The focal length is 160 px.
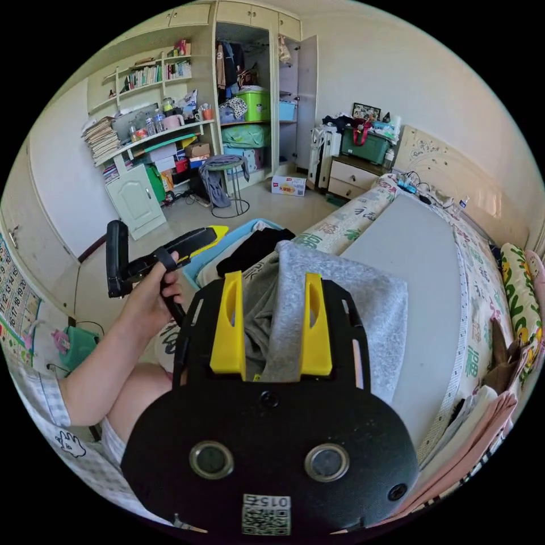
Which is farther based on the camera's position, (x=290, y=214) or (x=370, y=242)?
(x=290, y=214)

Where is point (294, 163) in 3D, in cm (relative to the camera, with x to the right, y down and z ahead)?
(36.4, -208.2, 251.9)

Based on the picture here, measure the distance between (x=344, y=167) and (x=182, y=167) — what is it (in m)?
2.074

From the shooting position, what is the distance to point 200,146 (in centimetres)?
145.1

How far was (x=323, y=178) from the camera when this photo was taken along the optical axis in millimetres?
1834

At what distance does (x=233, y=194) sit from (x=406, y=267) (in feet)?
7.061

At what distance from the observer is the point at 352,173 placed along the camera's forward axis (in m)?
1.458

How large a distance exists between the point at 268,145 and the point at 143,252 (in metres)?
2.203

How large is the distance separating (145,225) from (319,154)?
233.8 cm

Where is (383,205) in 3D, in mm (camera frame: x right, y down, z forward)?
(704, -469, 845)

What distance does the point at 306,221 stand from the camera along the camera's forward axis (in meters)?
1.615

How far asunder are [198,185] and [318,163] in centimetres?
162.6

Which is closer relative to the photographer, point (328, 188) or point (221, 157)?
point (221, 157)

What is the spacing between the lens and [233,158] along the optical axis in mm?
1311

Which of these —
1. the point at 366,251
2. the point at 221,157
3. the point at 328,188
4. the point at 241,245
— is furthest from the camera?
the point at 328,188

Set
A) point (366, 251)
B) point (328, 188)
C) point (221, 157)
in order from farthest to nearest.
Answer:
1. point (328, 188)
2. point (221, 157)
3. point (366, 251)

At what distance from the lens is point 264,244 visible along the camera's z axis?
2.621ft

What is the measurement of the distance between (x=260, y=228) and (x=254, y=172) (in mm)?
1762

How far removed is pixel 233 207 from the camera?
1801mm

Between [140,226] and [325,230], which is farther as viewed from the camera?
[140,226]

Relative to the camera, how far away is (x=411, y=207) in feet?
2.892

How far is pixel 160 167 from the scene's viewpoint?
142.6cm

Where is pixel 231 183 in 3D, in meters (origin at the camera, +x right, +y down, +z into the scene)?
(-0.592, -1.276, 1.924)
